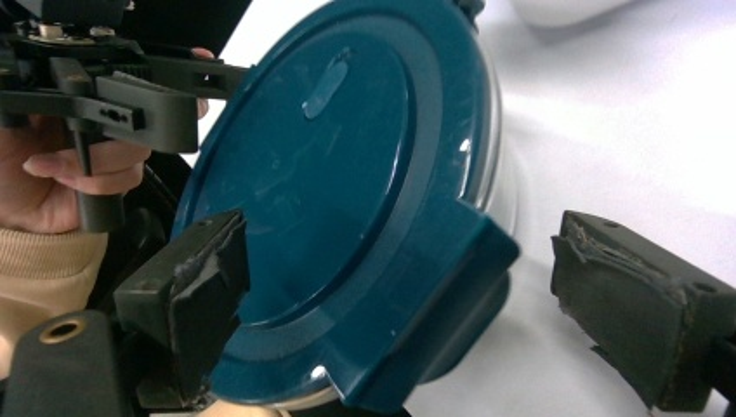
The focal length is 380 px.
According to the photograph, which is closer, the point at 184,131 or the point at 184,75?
the point at 184,131

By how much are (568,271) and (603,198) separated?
0.055 metres

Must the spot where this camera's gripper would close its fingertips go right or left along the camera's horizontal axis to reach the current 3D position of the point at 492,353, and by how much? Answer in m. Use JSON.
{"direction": "right", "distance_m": 0.035}

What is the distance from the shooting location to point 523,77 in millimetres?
162

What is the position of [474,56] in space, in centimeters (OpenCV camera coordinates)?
(2.7, -3.7, 9.3)

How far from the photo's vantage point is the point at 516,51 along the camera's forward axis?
16.9 cm

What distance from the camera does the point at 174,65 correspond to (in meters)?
0.203

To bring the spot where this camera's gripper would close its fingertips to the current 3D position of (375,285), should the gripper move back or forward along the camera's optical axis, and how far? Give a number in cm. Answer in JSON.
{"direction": "back", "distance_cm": 2.3}

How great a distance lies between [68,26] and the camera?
0.194 meters

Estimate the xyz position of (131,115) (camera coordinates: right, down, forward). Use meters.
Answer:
(-0.088, -0.034, 0.139)

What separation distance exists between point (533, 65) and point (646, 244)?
11.1 centimetres

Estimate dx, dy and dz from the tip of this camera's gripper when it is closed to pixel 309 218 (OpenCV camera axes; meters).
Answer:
(-0.026, -0.004, 0.000)

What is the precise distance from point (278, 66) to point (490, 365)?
14.4 cm

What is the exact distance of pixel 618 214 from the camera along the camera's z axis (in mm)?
121

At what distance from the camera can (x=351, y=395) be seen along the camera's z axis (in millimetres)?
82

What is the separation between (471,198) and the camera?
8.2 cm

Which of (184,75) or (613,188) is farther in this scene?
(184,75)

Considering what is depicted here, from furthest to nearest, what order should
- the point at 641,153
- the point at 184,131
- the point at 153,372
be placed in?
the point at 184,131
the point at 641,153
the point at 153,372

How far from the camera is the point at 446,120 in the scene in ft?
0.300

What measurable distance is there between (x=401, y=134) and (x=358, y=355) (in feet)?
0.179

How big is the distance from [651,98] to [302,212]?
0.123 meters

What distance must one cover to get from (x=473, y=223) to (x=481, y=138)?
0.067 ft

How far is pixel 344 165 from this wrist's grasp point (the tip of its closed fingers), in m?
0.024

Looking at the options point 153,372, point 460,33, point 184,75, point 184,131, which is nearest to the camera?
point 153,372

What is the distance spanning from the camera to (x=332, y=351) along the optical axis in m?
0.090

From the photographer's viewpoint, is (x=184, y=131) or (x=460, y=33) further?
(x=184, y=131)

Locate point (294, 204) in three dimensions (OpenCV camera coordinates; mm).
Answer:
(-23, -1, 120)
